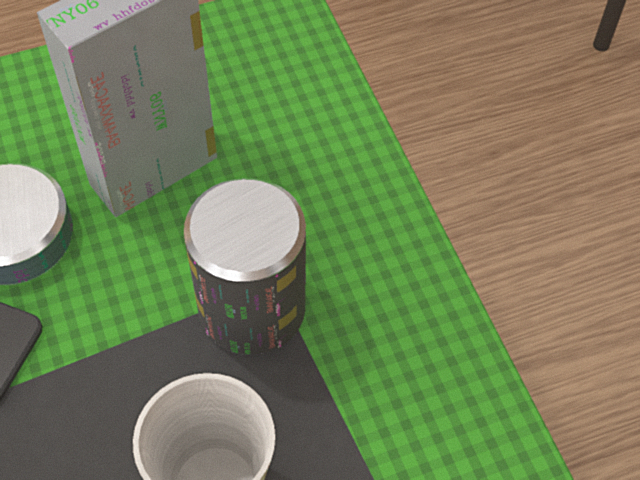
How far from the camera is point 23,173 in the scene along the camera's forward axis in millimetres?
740

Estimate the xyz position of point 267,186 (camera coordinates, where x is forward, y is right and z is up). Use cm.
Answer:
(64.6, -3.2, 3.3)

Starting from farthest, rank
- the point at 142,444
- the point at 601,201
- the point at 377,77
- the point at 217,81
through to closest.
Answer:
the point at 377,77
the point at 601,201
the point at 217,81
the point at 142,444

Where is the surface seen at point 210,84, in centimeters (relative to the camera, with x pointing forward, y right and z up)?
(83.0, -8.7, 12.3)

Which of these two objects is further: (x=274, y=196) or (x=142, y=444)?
(x=274, y=196)

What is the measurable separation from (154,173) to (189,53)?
0.357 ft

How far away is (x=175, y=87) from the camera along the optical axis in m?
0.70

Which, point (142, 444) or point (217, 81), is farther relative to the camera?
point (217, 81)

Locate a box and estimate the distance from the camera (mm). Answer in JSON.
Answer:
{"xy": [133, 92], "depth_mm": 674}

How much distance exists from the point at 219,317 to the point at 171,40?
0.584 feet

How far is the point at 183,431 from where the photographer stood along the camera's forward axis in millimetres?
639

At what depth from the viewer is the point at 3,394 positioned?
68.5 cm

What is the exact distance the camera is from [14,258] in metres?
0.71

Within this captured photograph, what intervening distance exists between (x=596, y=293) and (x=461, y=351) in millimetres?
846

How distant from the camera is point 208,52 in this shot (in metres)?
0.85

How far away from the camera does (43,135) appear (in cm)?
80.1

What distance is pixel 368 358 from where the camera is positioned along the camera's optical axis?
0.71 metres

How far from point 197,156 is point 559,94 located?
1.05 meters
